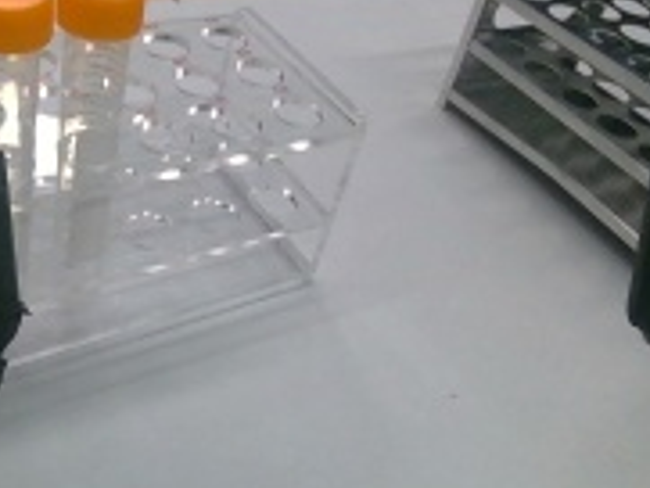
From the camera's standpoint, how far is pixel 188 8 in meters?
0.430

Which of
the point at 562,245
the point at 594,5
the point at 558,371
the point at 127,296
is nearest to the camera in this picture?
the point at 127,296

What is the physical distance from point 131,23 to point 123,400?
117mm

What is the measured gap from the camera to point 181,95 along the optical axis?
240 millimetres

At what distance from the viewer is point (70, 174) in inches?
7.87

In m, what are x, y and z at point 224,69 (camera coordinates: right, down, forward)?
(-0.034, -0.059, 0.256)

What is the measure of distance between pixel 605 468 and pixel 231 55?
0.601ft

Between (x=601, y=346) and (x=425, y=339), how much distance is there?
0.237 feet

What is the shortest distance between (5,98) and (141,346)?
0.105 metres

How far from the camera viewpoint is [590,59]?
33.8 centimetres

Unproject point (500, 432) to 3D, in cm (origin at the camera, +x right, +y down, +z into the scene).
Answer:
(5.6, 6.1, 26.8)

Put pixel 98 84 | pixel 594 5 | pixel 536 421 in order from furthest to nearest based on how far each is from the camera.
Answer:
pixel 594 5
pixel 536 421
pixel 98 84

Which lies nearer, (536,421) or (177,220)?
(177,220)

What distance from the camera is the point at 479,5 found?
0.379 metres

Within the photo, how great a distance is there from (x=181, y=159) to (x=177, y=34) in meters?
0.071

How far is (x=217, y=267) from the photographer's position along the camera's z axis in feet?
0.866

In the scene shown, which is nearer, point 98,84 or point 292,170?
point 98,84

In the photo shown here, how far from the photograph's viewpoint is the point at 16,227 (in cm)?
20.0

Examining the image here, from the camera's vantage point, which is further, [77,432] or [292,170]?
[292,170]

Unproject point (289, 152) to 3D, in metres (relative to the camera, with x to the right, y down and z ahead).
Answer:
(-0.011, -0.028, 0.238)

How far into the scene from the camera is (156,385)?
243mm

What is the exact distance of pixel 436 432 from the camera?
0.260 m

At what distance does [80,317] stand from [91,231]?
0.040 metres
